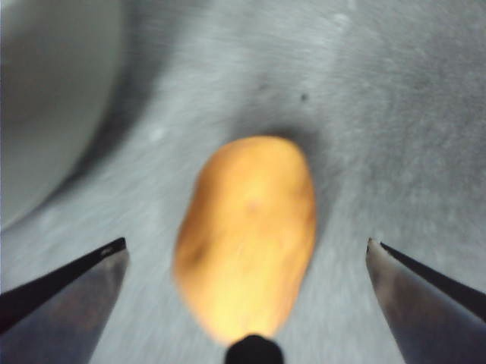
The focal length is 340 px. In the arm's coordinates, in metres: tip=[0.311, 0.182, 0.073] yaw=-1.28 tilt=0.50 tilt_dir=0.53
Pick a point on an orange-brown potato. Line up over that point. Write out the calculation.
Orange-brown potato: pixel (247, 231)
Where the gripper would land: (248, 246)
Offset right in the image: about 0.000 m
Offset up in the image: about 0.005 m
Image right, in the arm's axes = (cos(yaw), sin(yaw)) = (cos(-1.28), sin(-1.28)) = (0.287, -0.958)
Image up, in the arm's axes = (-sin(yaw), cos(yaw)) = (0.958, 0.287)
Move = offset right * image right + offset up * image up = 0.000 * (0.287, -0.958) + 0.005 * (0.958, 0.287) = (0.005, 0.001) m
Goal = tip + move = (0.311, 0.182) + (0.005, 0.001) = (0.316, 0.183) m
Distance to move = sqrt(0.005^2 + 0.001^2) = 0.005 m
Already lined up (within 0.02 m)? 0.005 < 0.02, so yes
